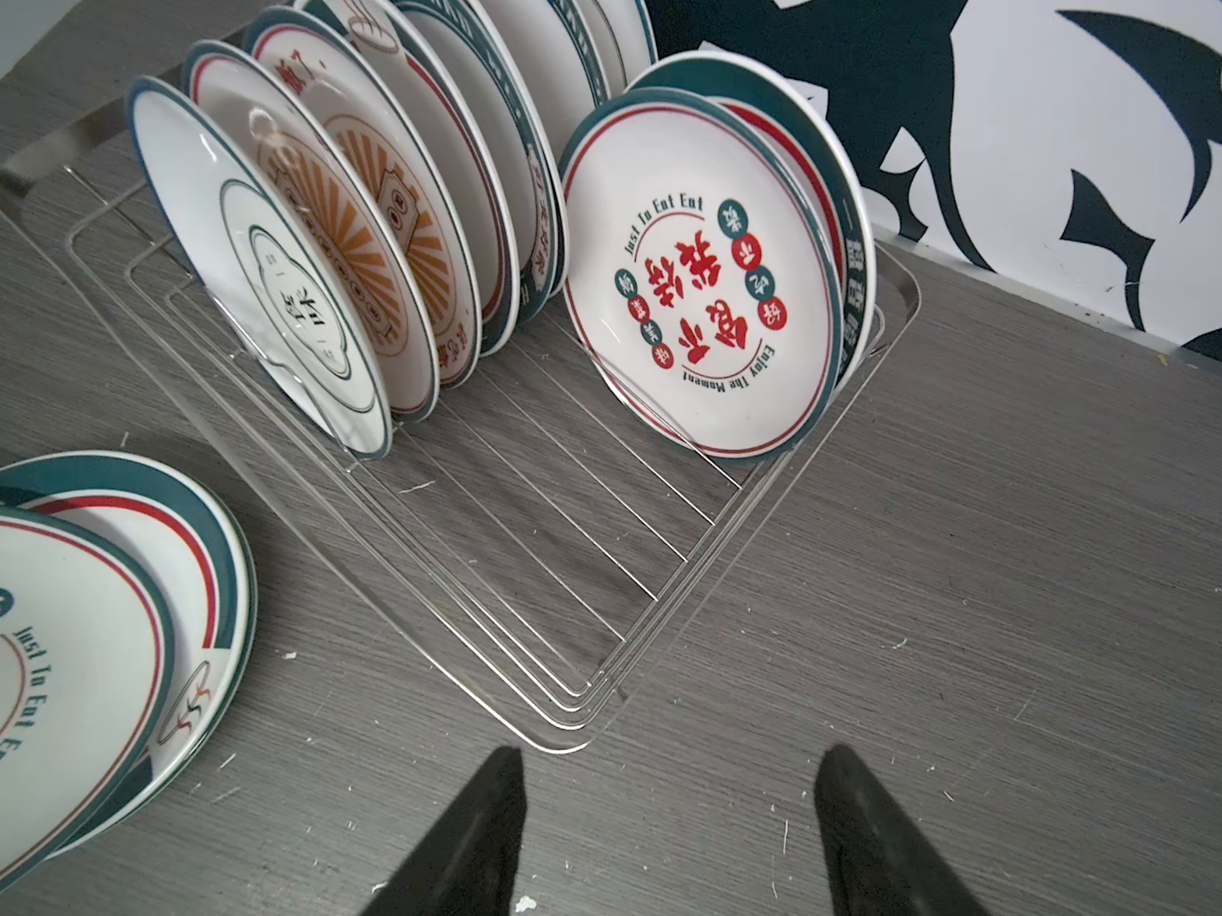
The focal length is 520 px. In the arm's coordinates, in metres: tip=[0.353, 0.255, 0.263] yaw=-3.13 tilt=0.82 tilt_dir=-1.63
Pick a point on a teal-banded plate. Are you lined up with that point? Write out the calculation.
Teal-banded plate: pixel (120, 494)
Going straight down, the gripper lands at: (646, 702)
Gap right in the picture ~ -0.311 m
Gap up in the picture ~ 0.113 m
Picture right, in the arm's axes = (cos(yaw), sin(yaw)) = (cos(-3.13), sin(-3.13)) = (-1.000, -0.012)
Picture up, in the arm's axes = (-sin(yaw), cos(yaw)) = (0.012, -1.000)
Move = gap right * picture right + gap up * picture up = -0.311 * (-1.000, -0.012) + 0.113 * (0.012, -1.000) = (0.312, -0.109) m
Target = tip + move = (0.353, 0.255) + (0.312, -0.109) = (0.665, 0.146) m
Length of the move = sqrt(0.312**2 + (-0.109)**2) = 0.330 m
Lined up (within 0.02 m)? 0.330 >= 0.02, so no
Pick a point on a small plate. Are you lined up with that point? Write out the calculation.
Small plate: pixel (265, 274)
Going straight down, the gripper lands at: (646, 702)
Gap right in the picture ~ -0.215 m
Gap up in the picture ~ 0.214 m
Picture right, in the arm's axes = (cos(yaw), sin(yaw)) = (cos(-3.13), sin(-3.13)) = (-1.000, -0.012)
Picture up, in the arm's axes = (-sin(yaw), cos(yaw)) = (0.012, -1.000)
Move = gap right * picture right + gap up * picture up = -0.215 * (-1.000, -0.012) + 0.214 * (0.012, -1.000) = (0.218, -0.211) m
Target = tip + move = (0.353, 0.255) + (0.218, -0.211) = (0.571, 0.044) m
Length of the move = sqrt(0.218**2 + (-0.211)**2) = 0.303 m
Lined up (within 0.02 m)? 0.303 >= 0.02, so no
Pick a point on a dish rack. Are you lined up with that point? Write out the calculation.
Dish rack: pixel (540, 536)
Going straight down, the gripper lands at: (646, 702)
Gap right in the picture ~ -0.072 m
Gap up in the picture ~ 0.099 m
Picture right, in the arm's axes = (cos(yaw), sin(yaw)) = (cos(-3.13), sin(-3.13)) = (-1.000, -0.012)
Picture up, in the arm's axes = (-sin(yaw), cos(yaw)) = (0.012, -1.000)
Move = gap right * picture right + gap up * picture up = -0.072 * (-1.000, -0.012) + 0.099 * (0.012, -1.000) = (0.073, -0.098) m
Target = tip + move = (0.353, 0.255) + (0.073, -0.098) = (0.426, 0.157) m
Length of the move = sqrt(0.073**2 + (-0.098)**2) = 0.122 m
Lined up (within 0.02 m)? 0.122 >= 0.02, so no
